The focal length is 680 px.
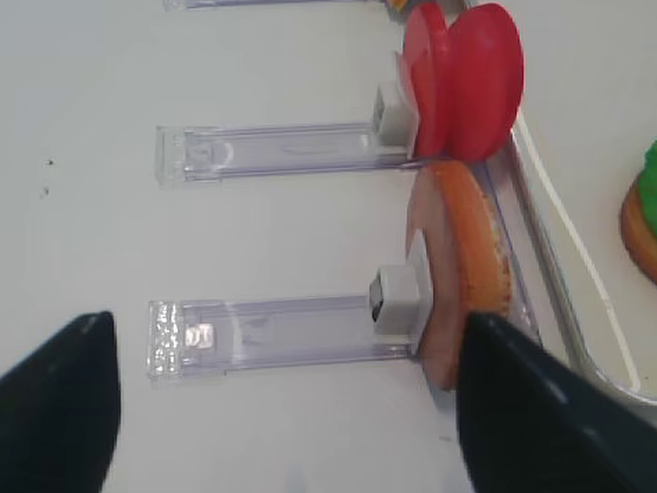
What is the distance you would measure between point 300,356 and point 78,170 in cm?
16.6

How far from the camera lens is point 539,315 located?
347mm

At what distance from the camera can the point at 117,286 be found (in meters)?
0.34

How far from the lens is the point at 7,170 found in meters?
0.37

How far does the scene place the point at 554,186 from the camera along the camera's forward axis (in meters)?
0.39

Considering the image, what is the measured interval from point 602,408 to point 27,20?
45.3 cm

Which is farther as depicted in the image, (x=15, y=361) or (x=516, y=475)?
(x=15, y=361)

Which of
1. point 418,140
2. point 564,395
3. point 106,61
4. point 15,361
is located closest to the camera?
point 564,395

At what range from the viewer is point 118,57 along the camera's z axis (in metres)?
0.42

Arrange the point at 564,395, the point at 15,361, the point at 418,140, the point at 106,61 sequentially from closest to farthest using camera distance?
the point at 564,395 → the point at 15,361 → the point at 418,140 → the point at 106,61

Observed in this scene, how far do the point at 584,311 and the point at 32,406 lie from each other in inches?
12.23

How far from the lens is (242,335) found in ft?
1.08

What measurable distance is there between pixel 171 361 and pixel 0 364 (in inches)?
3.13

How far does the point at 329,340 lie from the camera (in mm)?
332

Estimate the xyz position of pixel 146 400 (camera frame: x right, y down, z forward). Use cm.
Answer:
(-8.2, 6.9, 31.2)

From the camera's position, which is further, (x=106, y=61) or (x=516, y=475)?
(x=106, y=61)

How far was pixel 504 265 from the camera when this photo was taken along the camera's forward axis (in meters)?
0.25

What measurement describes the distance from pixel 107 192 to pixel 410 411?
7.71 inches

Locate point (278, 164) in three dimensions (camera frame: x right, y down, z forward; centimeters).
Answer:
(-2.8, -4.7, 38.4)

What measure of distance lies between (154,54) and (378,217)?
184 millimetres

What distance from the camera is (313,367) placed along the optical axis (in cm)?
32.5

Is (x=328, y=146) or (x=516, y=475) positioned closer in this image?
(x=516, y=475)

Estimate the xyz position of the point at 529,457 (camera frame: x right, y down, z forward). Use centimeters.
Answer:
(2.7, 2.8, 9.7)
